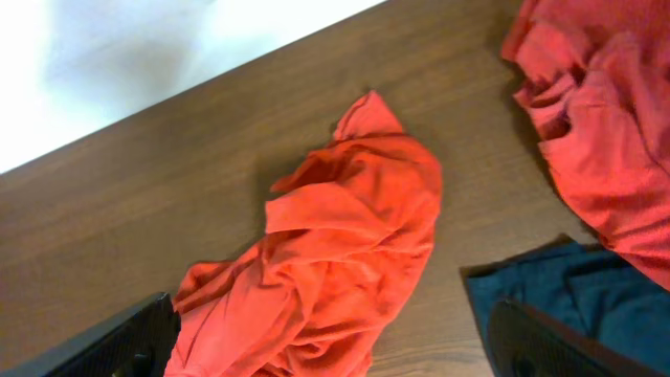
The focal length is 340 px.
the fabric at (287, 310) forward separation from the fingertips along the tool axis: 8.0 in
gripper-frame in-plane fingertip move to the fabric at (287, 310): Left: 1.9 in, down: 7.8 in
